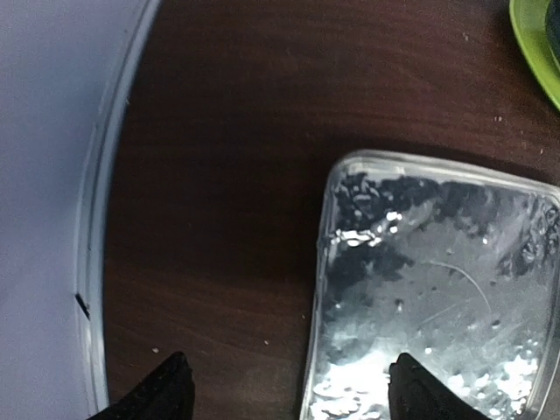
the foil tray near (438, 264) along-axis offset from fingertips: 6.7 cm
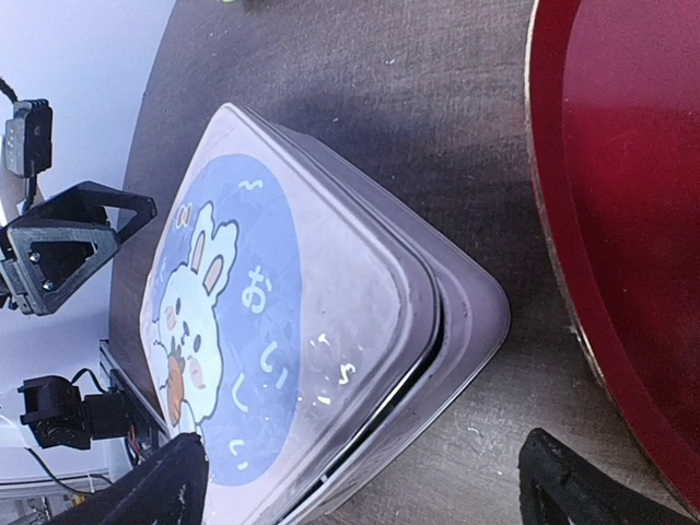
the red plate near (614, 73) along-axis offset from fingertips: 7.0 cm
